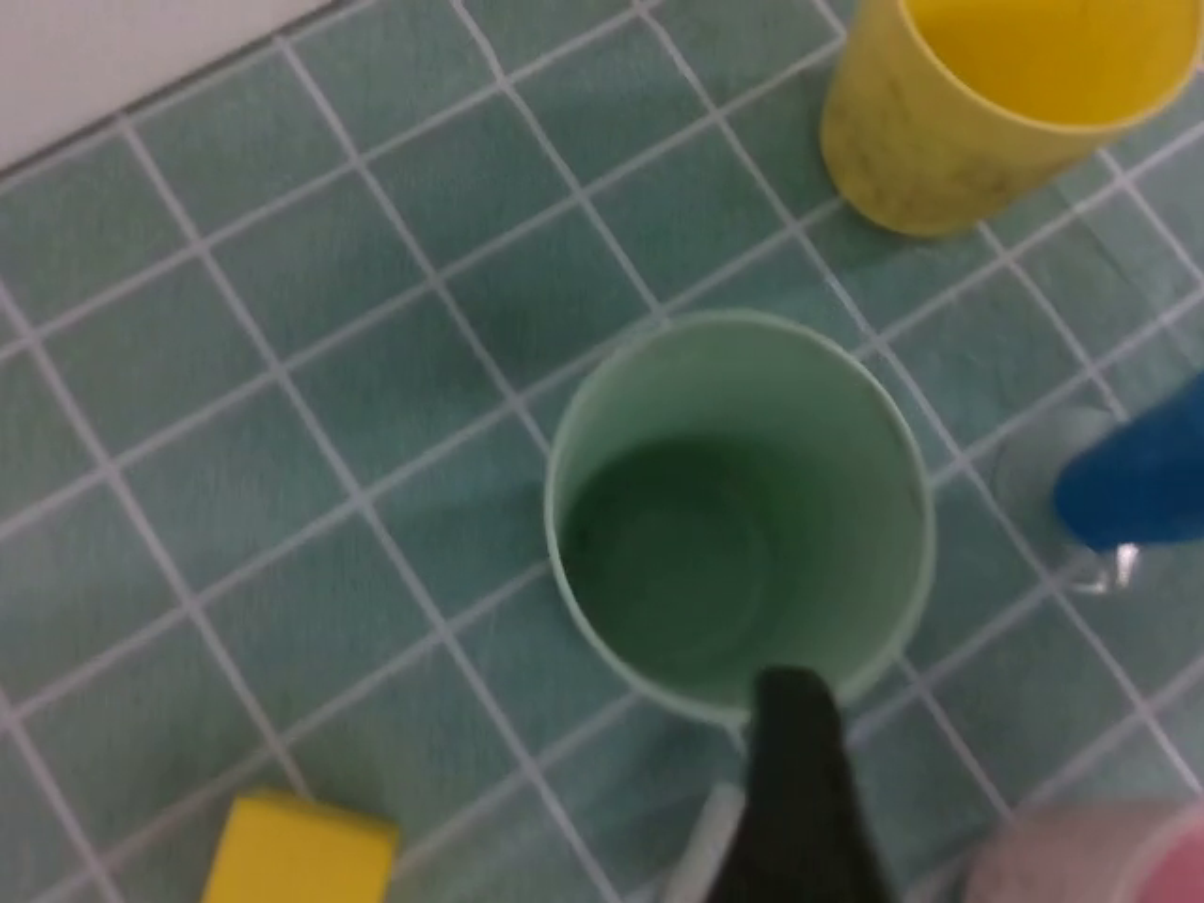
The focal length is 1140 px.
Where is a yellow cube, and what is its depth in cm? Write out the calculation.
Location: (290, 851)
Endpoints: (219, 847), (396, 847)
Size in the image = 396 - 219 = 177 px
Actual size ≈ 3.7 cm
Depth = focal length · actual size / size in the image = 1140 · 3.7 / 177 = 23.8 cm
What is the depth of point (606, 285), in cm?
32.7
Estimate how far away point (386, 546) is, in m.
0.301
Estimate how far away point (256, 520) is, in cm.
29.8
